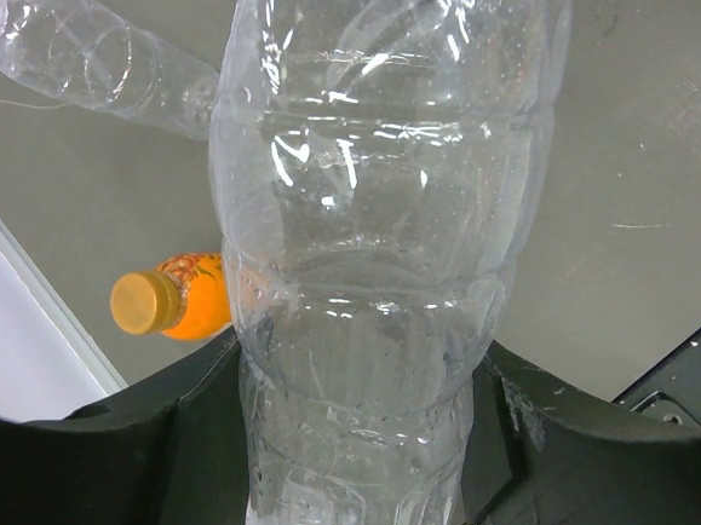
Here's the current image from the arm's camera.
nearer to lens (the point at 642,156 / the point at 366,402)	The point at 366,402
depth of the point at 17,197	498mm
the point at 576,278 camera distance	312mm
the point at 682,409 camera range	291mm
